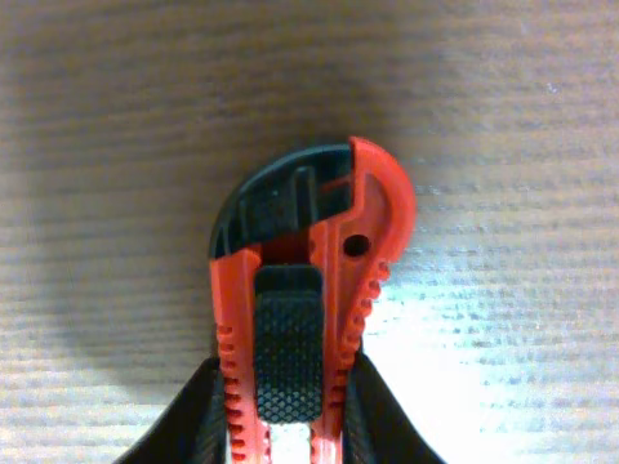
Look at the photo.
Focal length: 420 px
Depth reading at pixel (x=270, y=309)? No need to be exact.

8 centimetres.

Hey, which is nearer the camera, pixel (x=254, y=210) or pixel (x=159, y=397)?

Pixel (x=254, y=210).

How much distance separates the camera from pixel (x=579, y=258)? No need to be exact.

9 centimetres.

